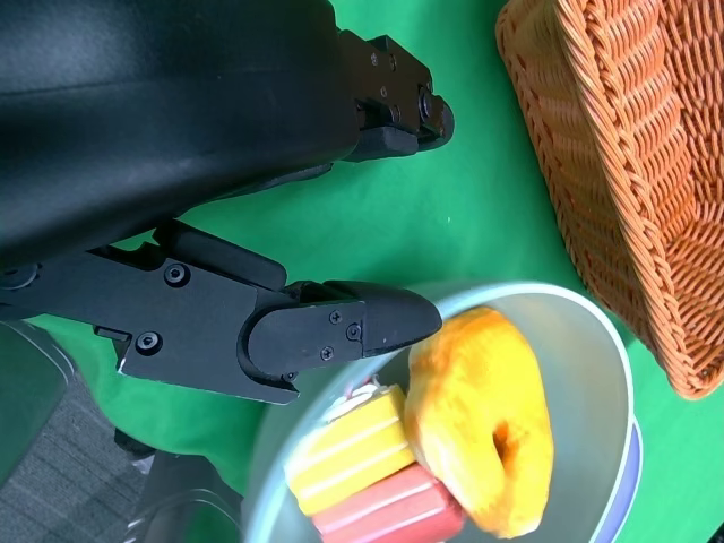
**How far away does the spot at pixel [458, 43] sit from the point where this was shot? Use a full sentence.**
Looking through the camera, the spot at pixel [458, 43] is about 246 mm away.

**Along the optical axis, what's the offset from the spot at pixel [152, 410] to the spot at pixel [670, 449]? Use a full sentence.**
Behind the spot at pixel [152, 410], at a greater camera distance, sits the spot at pixel [670, 449], by 215 mm.

**For my depth test, please say which of the spot at pixel [609, 456] and the spot at pixel [212, 46] is the farther object. Use a full sentence.**
Between the spot at pixel [609, 456] and the spot at pixel [212, 46], the more distant from the lens is the spot at pixel [609, 456].

